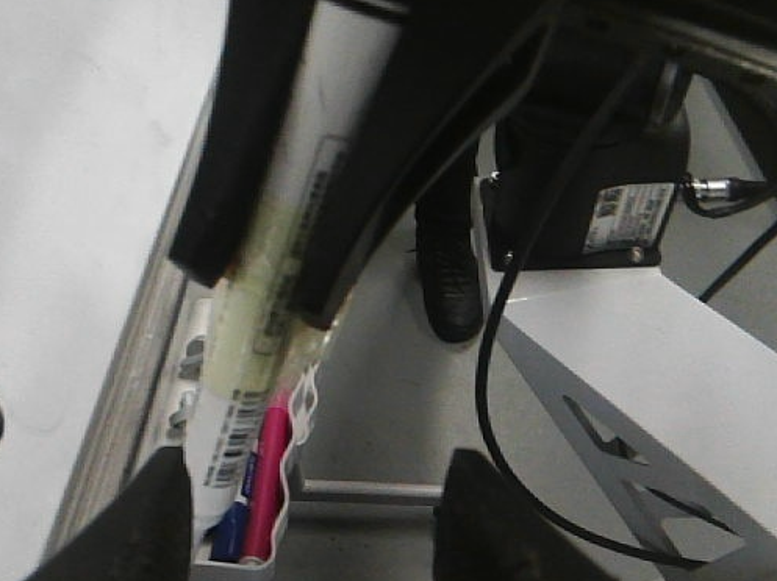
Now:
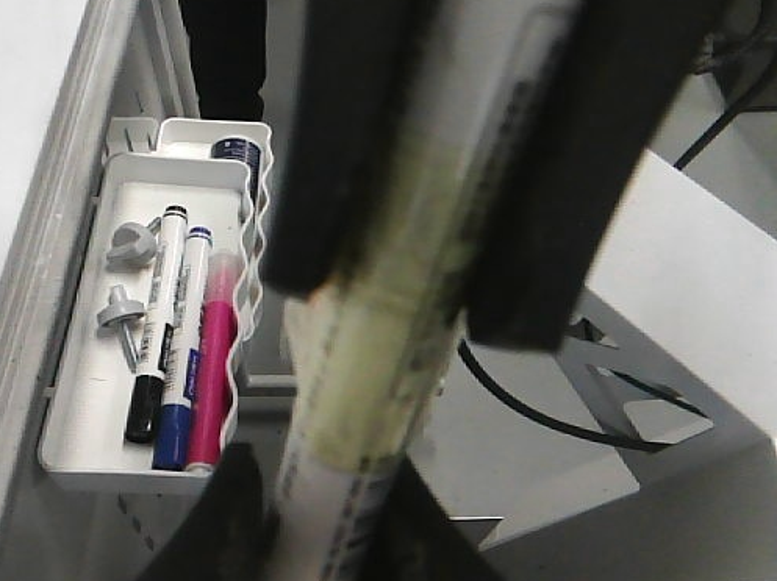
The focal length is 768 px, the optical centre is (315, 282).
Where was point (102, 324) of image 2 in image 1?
[173, 425]
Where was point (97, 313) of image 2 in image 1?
[169, 415]
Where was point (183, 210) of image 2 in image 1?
hidden
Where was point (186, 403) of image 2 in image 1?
[243, 501]
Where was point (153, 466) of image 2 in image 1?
[211, 557]
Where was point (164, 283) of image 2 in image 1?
hidden
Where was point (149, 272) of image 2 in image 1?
hidden
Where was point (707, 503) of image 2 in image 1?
out of view
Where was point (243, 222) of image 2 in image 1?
hidden
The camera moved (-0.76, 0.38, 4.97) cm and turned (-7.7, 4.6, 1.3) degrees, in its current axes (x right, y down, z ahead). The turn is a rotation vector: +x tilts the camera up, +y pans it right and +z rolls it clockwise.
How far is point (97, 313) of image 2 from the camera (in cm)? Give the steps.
Match in image 1: (169, 415)
Lens distortion: small
With the camera's turn undone = (169, 415) rotated by (7.7, -4.6, -1.3) degrees = (108, 316)
Disparity in x = 108 - 97 = 11 px
Pixels from centre = 108 - 315 = -207 px
Depth = (focal length * move right - pixels from centre * move ahead) / disparity = (768 * (-0.76) - (-207) * 4.97) / 11 = (-583.68 - (-1028.79)) / 11 = 445.11 / 11 = 40.5 cm
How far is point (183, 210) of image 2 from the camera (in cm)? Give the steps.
Match in image 1: hidden, so can't triangulate
Depth by eye: about 44.1 cm
